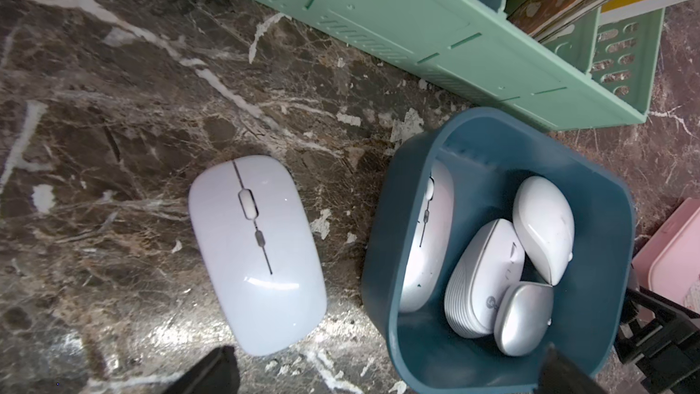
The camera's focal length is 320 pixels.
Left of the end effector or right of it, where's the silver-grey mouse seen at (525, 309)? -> Right
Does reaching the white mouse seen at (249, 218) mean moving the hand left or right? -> Left
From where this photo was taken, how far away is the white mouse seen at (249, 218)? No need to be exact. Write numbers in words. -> Seventeen centimetres
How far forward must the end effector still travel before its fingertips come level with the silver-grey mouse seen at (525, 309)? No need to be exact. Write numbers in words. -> Twelve centimetres
